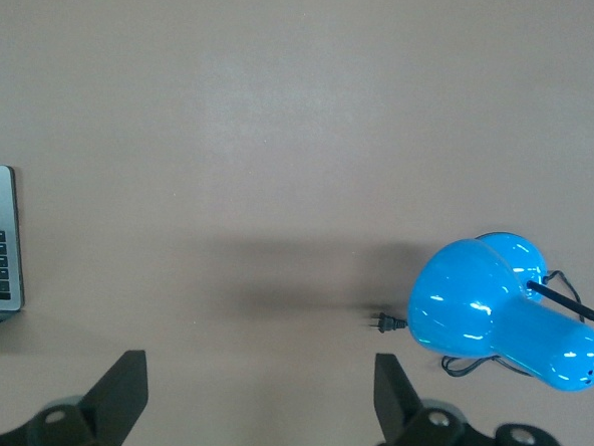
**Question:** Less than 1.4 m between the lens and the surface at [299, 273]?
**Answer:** Yes

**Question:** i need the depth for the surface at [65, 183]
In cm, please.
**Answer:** 54.1 cm

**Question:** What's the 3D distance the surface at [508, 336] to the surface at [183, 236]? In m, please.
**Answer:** 0.419 m

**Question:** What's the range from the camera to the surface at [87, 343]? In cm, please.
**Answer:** 57.7 cm

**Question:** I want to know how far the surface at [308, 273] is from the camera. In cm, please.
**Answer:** 56.8 cm

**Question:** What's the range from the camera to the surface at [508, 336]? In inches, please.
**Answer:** 12.1 in

